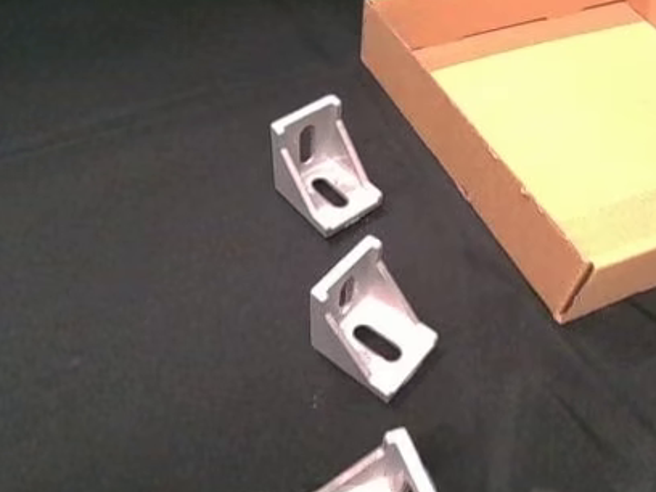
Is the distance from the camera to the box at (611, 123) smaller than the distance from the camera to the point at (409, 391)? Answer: No.
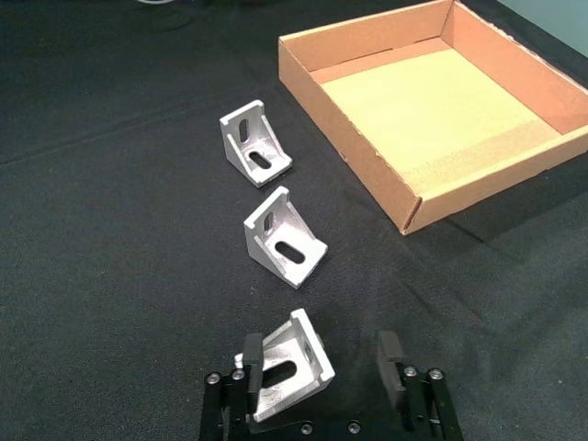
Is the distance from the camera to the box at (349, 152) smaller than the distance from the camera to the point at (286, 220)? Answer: No.
